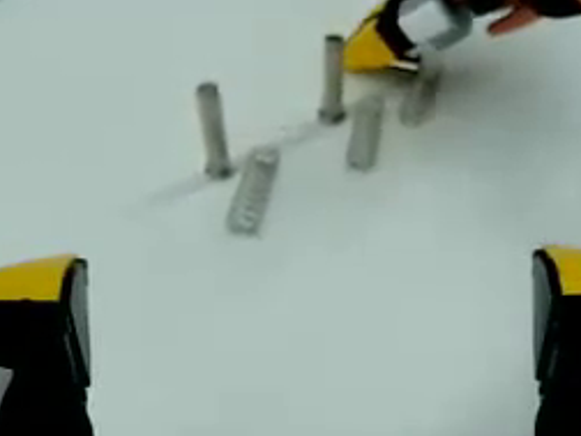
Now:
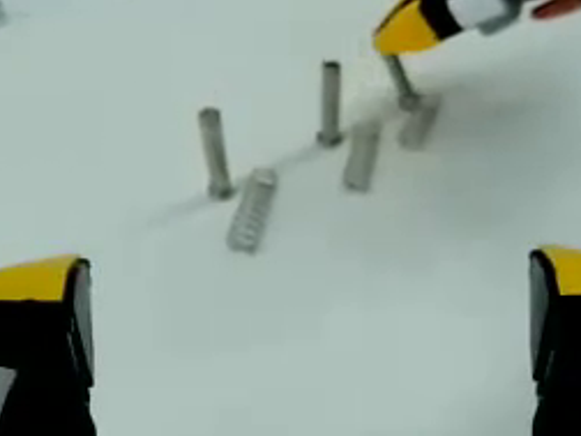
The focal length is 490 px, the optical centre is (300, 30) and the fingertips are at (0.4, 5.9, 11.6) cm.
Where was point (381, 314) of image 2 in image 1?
[384, 301]
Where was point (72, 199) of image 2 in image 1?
[66, 185]
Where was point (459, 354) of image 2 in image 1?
[463, 344]
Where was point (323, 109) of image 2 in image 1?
[326, 84]
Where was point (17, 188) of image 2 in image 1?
[10, 172]
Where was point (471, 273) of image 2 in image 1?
[472, 261]
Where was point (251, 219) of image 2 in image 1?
[251, 200]
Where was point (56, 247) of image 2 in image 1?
[51, 233]
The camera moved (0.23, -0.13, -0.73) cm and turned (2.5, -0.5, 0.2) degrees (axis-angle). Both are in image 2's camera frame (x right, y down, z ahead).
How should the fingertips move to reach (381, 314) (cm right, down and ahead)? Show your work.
Match in image 1: (384, 301)
Lens distortion: too large to triangulate
Depth ≈ 20.0 cm
Right of the camera ≈ 3.8 cm
Down from the camera ≈ 13.3 cm
From the fingertips = (right, down, depth) - fingertips = (3.8, 13.3, 20.0) - (0.4, 5.9, 11.6) = (3.4, 7.4, 8.4) cm
Between the fingers? no
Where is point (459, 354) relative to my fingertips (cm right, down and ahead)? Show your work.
Match in image 1: (463, 344)
Lens distortion: too large to triangulate
Depth ≈ 17.6 cm
Right of the camera ≈ 7.1 cm
Down from the camera ≈ 14.5 cm
From the fingertips = (right, down, depth) - fingertips = (7.1, 14.5, 17.6) - (0.4, 5.9, 11.6) = (6.7, 8.6, 6.0) cm
Between the fingers? no
